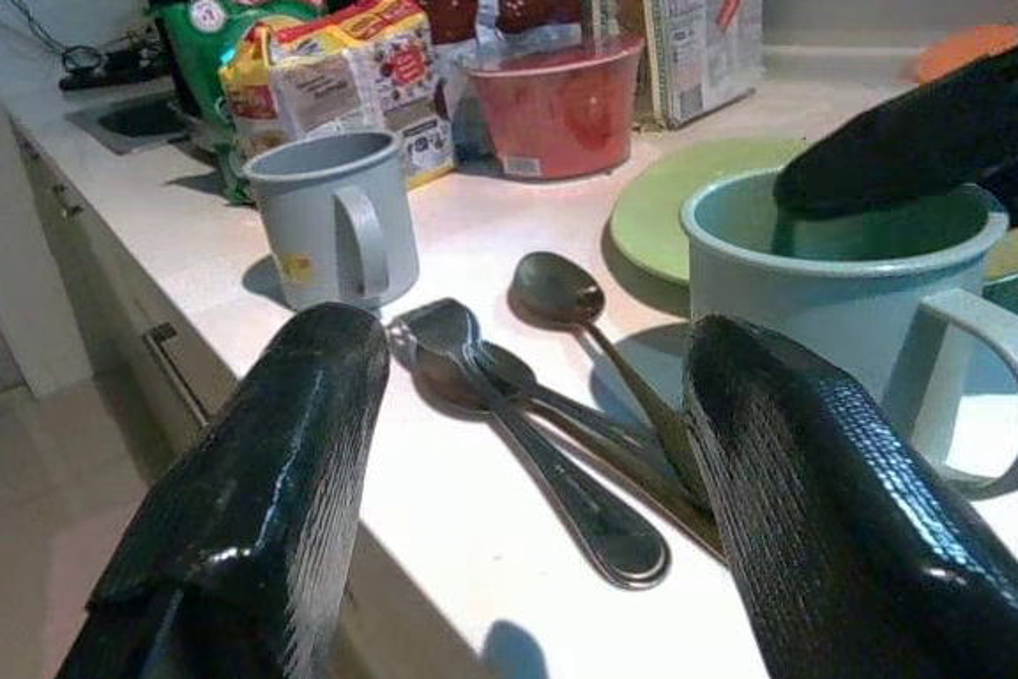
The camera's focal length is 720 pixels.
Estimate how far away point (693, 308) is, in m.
0.228
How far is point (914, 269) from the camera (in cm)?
17.5
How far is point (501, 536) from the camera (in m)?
0.224
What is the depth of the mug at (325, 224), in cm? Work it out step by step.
Physical size: about 7.4 cm
Edge pixels: (267, 233), (409, 213)
Size in pixels = sqrt((409 - 267)^2 + (233 - 213)^2) = 143 px
Distance = focal length * physical size / size in pixels = 720 * 7.4 / 143 = 37.3 cm
